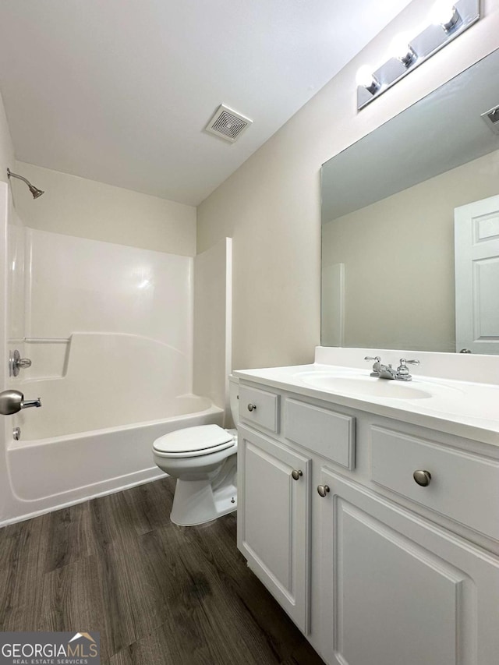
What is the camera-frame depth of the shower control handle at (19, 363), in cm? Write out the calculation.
Edges: (16, 349), (16, 376)
Physical span parallel to the image plane ~ 16.4 cm
Span in the image = 376 - 349 = 27 px
Focal length ~ 280 px
Distance from the camera = focal length * physical span / span in the image = 280 * 16.4 / 27 = 170.1 cm
